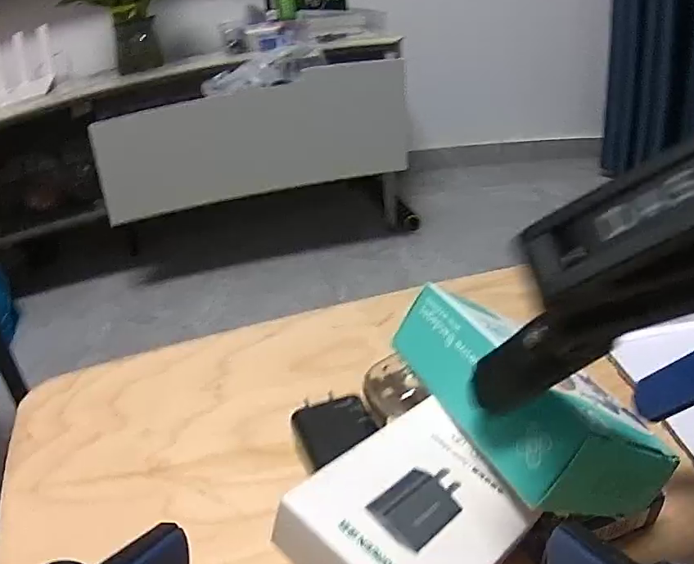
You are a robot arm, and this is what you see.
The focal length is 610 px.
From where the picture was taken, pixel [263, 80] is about 1109 mm away.
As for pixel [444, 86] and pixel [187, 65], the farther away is pixel [444, 86].
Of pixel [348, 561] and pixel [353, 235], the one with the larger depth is pixel [353, 235].
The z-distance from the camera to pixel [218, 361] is 345 mm.
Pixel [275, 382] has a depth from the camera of 324 mm.
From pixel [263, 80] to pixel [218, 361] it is 880 mm.
